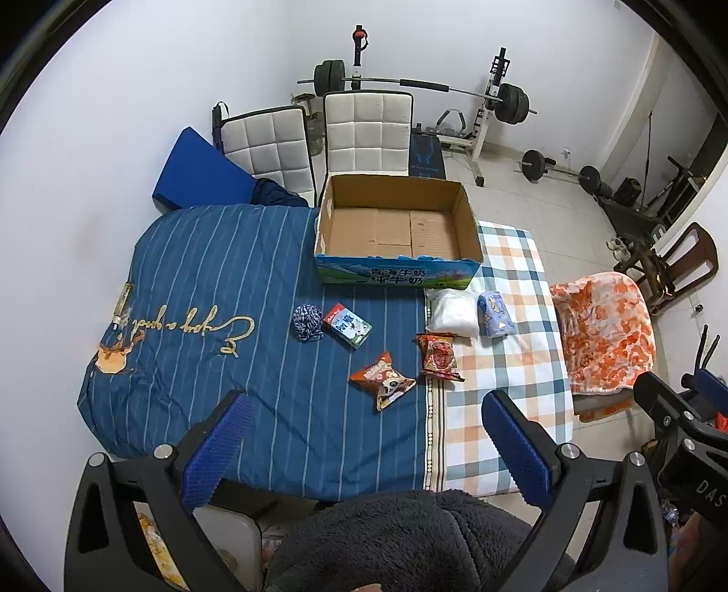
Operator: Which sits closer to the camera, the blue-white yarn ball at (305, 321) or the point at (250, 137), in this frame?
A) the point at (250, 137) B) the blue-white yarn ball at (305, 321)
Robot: B) the blue-white yarn ball at (305, 321)
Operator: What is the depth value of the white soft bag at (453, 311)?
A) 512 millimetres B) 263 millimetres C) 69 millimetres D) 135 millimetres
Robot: A) 512 millimetres
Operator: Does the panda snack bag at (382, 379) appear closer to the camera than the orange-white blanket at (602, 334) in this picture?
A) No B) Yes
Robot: B) Yes
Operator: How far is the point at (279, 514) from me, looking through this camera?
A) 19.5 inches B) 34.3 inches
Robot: B) 34.3 inches
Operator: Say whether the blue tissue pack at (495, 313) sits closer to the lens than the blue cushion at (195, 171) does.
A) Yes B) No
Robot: A) Yes
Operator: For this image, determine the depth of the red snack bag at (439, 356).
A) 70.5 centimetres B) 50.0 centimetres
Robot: B) 50.0 centimetres
